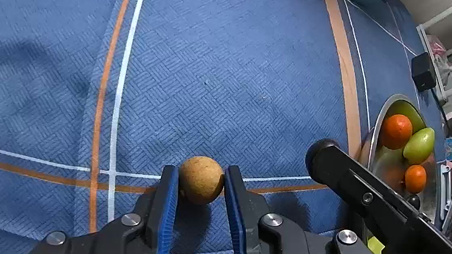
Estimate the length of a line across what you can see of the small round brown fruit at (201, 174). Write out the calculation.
True span ≈ 2.5 cm
Edge pixels: (201, 156), (201, 205)
Span in the image = 205 - 156 = 49 px
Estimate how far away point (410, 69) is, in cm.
31.3
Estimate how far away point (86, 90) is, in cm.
12.7
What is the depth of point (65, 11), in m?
0.134
